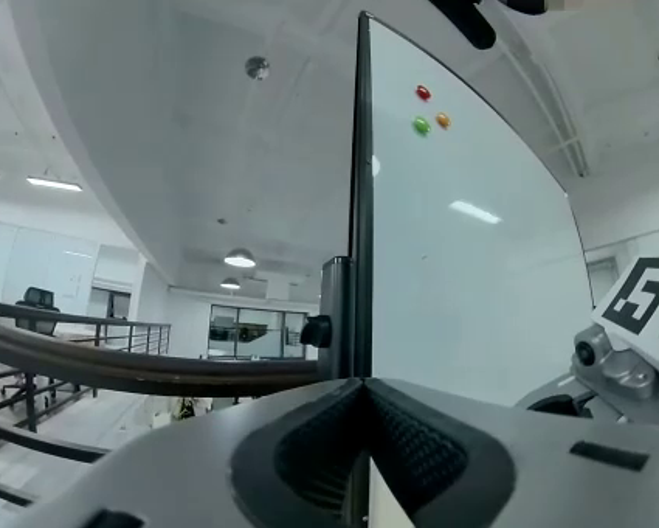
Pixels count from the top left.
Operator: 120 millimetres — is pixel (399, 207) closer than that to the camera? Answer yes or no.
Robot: no
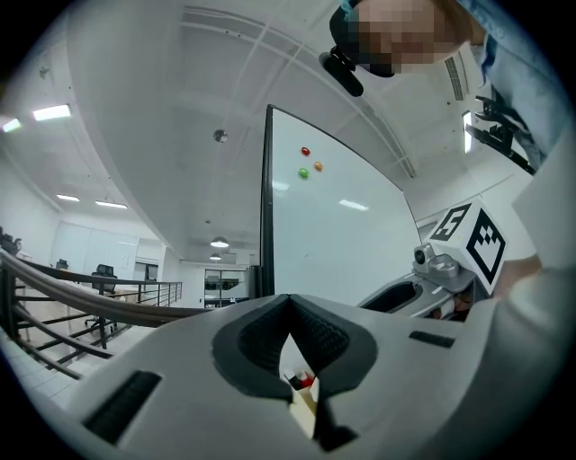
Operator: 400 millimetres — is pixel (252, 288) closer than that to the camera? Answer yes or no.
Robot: yes
